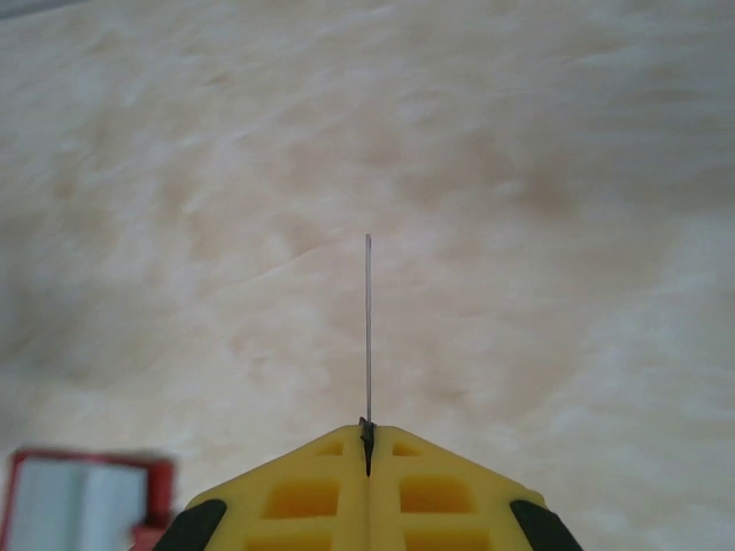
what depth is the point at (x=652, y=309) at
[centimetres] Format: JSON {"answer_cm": 23.8}
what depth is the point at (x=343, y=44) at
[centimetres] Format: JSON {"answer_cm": 33.9}
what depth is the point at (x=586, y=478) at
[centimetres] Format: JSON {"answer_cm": 23.4}
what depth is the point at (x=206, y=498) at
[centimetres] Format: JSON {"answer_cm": 6.4}
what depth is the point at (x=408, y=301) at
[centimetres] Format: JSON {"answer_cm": 28.4}
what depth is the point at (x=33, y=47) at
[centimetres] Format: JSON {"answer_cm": 47.1}
